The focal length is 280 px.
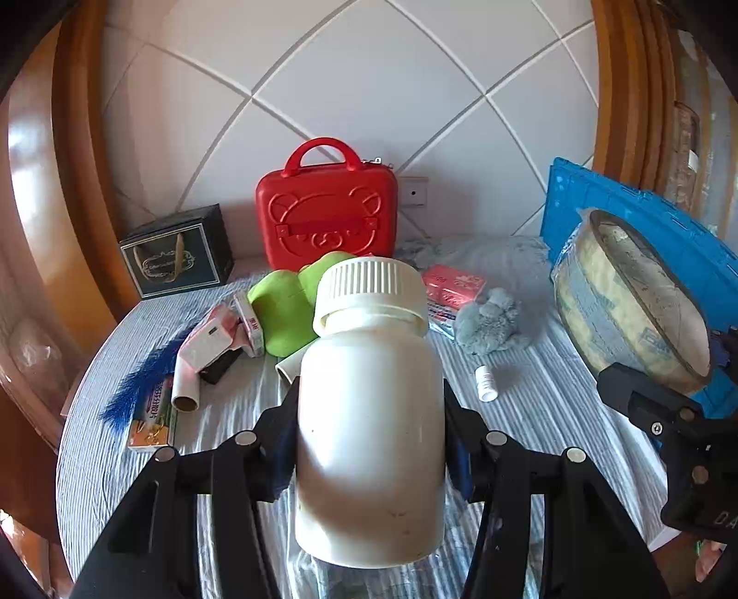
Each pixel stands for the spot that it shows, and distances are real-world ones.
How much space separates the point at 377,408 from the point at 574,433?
15.79 inches

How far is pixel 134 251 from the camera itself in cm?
50.6

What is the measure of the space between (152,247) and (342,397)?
691 millimetres

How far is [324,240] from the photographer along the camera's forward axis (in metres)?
0.576

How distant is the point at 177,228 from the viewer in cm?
51.1

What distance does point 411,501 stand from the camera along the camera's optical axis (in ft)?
0.229

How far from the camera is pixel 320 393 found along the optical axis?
8.1 cm

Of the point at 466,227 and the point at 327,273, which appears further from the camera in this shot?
the point at 466,227

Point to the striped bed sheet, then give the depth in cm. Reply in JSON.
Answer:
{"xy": [544, 405], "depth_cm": 34.8}

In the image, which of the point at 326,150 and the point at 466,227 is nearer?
the point at 326,150

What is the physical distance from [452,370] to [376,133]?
570mm

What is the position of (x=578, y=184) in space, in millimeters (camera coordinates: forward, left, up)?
(384, -397, 239)

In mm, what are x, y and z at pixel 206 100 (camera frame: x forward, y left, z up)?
(459, 392, 513)

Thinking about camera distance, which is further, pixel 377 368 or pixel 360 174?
pixel 360 174

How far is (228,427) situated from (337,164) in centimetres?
52.6

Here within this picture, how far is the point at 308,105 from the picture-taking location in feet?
1.738

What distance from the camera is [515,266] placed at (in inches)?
25.86

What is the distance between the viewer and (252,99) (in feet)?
1.610
